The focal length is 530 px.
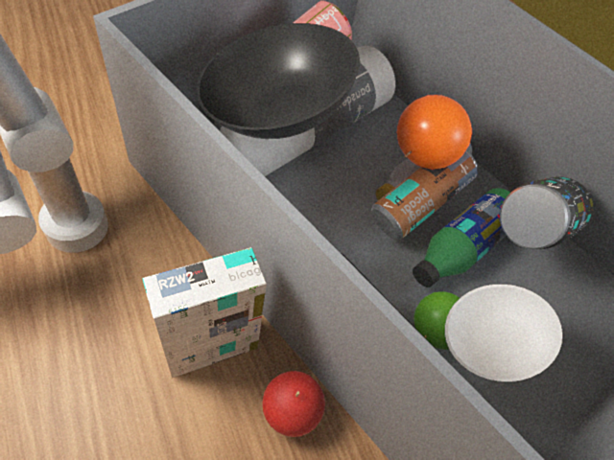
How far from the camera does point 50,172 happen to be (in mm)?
508

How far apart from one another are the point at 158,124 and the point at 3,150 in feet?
0.927

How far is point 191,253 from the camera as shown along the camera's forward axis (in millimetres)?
630

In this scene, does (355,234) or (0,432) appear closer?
(0,432)

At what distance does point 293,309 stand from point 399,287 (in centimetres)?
17.7

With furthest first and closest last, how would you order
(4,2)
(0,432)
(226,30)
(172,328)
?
(4,2) → (226,30) → (0,432) → (172,328)

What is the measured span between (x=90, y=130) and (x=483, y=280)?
0.550 m

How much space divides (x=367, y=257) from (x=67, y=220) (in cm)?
35.0

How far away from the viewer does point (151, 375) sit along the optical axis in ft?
1.801

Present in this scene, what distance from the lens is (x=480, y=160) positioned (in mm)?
757

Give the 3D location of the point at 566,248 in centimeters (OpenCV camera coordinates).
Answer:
(34.6, 2.5, 70.1)

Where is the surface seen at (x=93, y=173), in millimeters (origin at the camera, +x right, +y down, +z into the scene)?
(-273, -72, 673)

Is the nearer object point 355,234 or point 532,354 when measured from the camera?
point 532,354

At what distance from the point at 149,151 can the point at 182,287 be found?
231mm

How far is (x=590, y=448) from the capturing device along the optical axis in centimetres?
48.8

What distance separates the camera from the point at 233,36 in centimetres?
64.5

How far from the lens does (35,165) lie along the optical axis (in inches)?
18.91

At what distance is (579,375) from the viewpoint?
1.992 ft

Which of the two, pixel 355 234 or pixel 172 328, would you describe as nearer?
pixel 172 328

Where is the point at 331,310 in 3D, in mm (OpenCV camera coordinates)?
(21, 69, 446)

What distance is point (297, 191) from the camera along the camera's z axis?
0.696 metres

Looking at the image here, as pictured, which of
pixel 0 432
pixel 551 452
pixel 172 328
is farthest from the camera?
pixel 551 452

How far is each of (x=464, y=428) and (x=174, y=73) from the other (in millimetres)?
488
